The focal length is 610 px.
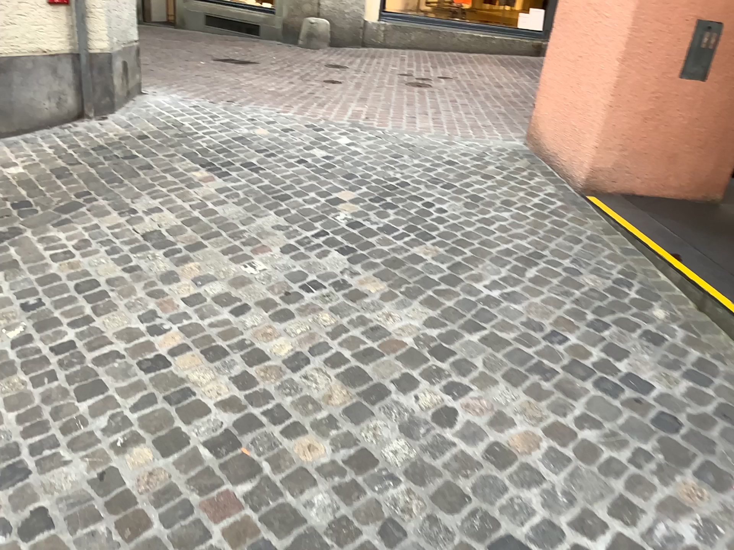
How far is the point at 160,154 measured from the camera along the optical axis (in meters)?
4.03

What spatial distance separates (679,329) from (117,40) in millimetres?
4055

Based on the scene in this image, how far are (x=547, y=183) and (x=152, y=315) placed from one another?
258 centimetres

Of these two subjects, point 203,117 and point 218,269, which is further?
point 203,117

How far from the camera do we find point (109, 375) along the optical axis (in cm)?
213

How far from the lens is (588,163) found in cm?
364

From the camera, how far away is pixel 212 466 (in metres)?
1.79

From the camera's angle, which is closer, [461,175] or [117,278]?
[117,278]

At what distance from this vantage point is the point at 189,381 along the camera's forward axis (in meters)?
2.12

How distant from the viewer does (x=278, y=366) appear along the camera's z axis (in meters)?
2.21

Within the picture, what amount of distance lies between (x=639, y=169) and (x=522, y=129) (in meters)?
1.52

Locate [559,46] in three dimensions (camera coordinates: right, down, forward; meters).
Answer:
(1.31, -1.51, 4.01)

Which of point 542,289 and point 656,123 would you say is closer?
point 542,289

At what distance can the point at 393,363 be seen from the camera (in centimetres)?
224

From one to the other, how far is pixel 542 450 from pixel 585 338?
0.68 metres

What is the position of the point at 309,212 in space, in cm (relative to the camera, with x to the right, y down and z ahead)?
(-28, -35, 332)

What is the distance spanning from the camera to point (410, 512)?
5.50 ft

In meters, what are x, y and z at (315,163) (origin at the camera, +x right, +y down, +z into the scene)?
(-0.30, -0.74, 3.98)

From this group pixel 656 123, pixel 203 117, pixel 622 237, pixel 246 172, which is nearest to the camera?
pixel 622 237

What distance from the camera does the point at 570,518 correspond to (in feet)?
5.49

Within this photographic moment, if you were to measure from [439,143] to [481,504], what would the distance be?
126 inches

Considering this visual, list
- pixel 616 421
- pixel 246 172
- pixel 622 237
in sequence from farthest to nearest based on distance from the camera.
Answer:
pixel 246 172, pixel 622 237, pixel 616 421

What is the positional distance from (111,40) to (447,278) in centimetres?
316
